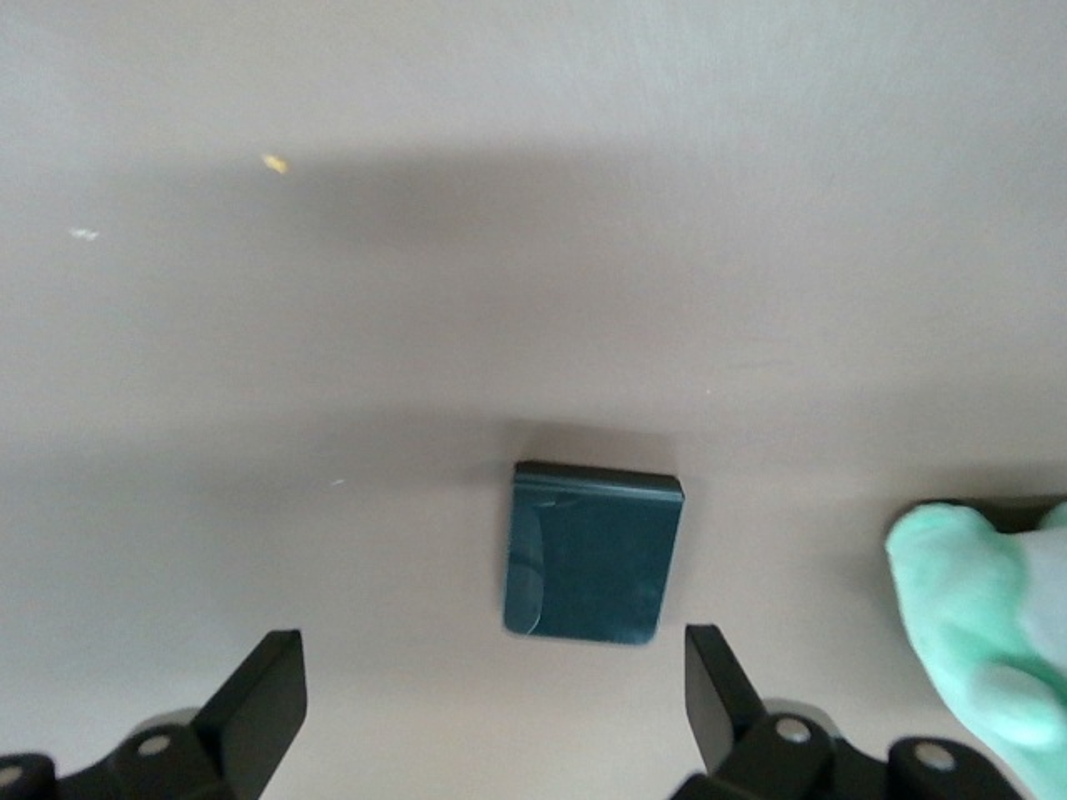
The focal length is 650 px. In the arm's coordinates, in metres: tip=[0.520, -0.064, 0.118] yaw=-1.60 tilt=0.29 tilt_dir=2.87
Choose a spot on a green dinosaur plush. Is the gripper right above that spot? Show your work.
Green dinosaur plush: pixel (979, 590)
Going straight down, the gripper lands at: (526, 441)
Error right in the picture ~ 0.164 m
Error up in the picture ~ -0.032 m
Picture right, in the arm's axes = (cos(yaw), sin(yaw)) = (cos(-1.60), sin(-1.60)) = (-0.029, -1.000)
Picture up, in the arm's axes = (-sin(yaw), cos(yaw)) = (1.000, -0.029)
Move = error right * picture right + error up * picture up = 0.164 * (-0.029, -1.000) + (-0.032) * (1.000, -0.029) = (-0.037, -0.163) m
Goal = tip + move = (0.520, -0.064) + (-0.037, -0.163) = (0.483, -0.227) m
Distance to move = sqrt((-0.037)**2 + (-0.163)**2) = 0.167 m
Lined up (within 0.02 m)? 0.167 >= 0.02, so no
